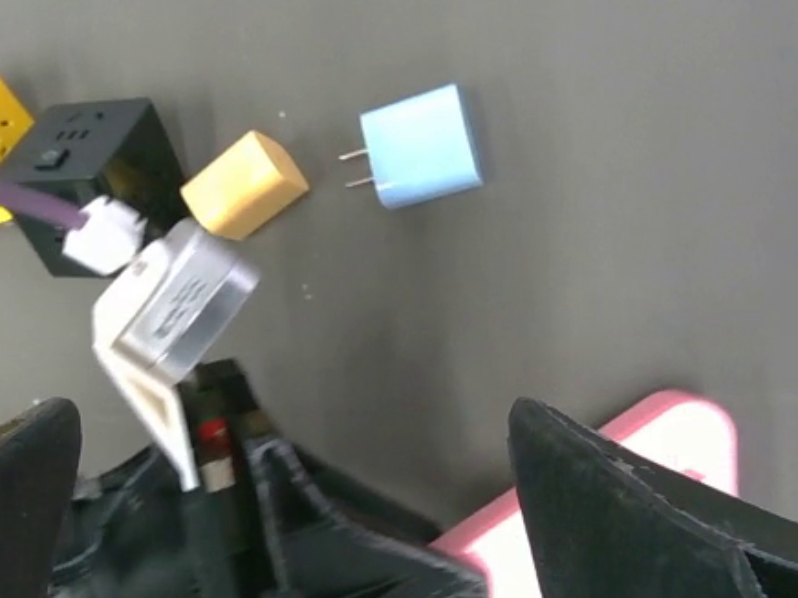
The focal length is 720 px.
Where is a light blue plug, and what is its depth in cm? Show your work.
Pixel: (418, 143)
Edge pixels: (405, 98), (433, 197)
Apparent span = √((433 - 405)² + (197 - 98)²) = 103 px
Physical span ≈ 4.3 cm
Depth = focal length · physical span / apparent span = 720 · 4.3 / 103 = 30.1 cm
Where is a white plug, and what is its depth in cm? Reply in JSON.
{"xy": [105, 244], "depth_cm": 23.6}
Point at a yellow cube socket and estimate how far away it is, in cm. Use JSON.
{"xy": [251, 181], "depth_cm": 30.6}
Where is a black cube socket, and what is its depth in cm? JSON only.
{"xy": [85, 152], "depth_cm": 30.1}
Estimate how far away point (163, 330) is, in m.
0.202
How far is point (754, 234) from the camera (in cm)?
28.0
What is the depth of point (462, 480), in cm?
31.8
